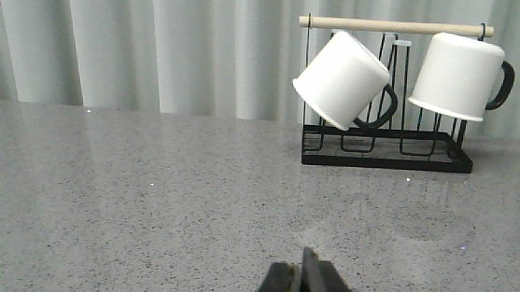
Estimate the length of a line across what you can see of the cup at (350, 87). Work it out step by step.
Real span ≈ 9.1 cm
Opposite edges: (323, 117), (377, 59)
Apparent span = √((377 − 323)² + (117 − 59)²) = 79 px
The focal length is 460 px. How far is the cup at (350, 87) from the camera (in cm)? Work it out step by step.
Distance = focal length × real span / apparent span = 460 × 9.1 / 79 = 53.0 cm
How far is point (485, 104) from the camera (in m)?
0.561
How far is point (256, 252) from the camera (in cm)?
41.9
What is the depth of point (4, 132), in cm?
66.2
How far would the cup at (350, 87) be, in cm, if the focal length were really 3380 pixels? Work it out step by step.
Distance = focal length × real span / apparent span = 3380 × 9.1 / 79 = 389.3 cm
